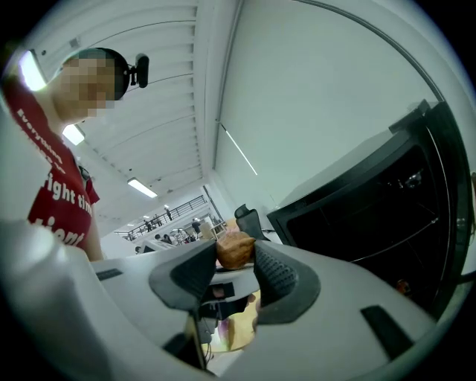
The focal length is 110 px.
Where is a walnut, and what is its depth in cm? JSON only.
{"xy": [235, 250], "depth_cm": 8.0}
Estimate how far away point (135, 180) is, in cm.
172.3
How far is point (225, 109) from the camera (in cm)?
150.2
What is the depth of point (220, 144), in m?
2.25
